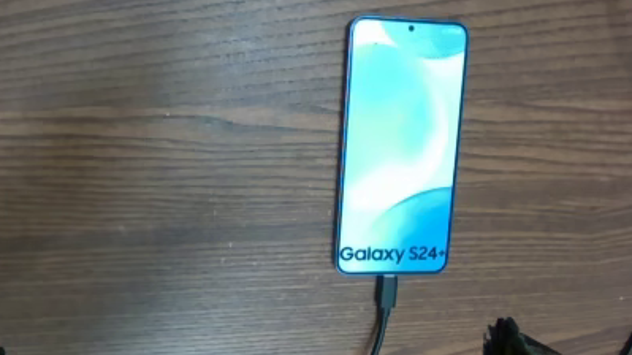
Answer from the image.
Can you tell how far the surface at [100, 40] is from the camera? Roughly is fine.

about 11 inches

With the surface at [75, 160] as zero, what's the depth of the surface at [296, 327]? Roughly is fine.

about 2 inches

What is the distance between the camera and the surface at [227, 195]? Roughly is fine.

about 12 inches

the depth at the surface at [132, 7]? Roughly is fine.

about 11 inches

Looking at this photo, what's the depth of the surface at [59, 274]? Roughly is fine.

about 11 inches

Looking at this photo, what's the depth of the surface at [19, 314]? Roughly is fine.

about 11 inches

